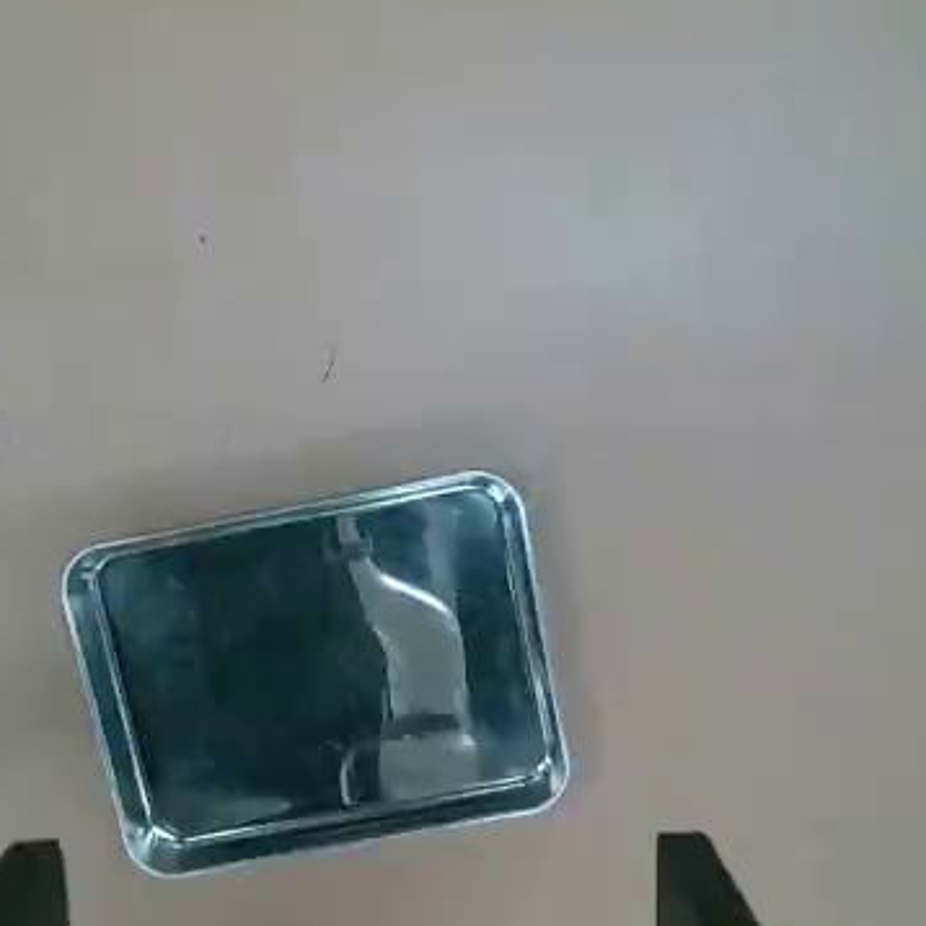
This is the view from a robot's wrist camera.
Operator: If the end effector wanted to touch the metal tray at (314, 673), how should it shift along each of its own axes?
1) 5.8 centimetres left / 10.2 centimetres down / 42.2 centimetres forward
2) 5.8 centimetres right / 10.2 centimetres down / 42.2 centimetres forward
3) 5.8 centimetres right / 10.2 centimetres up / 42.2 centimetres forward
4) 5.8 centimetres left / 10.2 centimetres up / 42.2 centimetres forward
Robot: 1
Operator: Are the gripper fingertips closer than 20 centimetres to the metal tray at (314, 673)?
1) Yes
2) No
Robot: 2
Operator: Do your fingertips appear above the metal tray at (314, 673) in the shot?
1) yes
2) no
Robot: 2
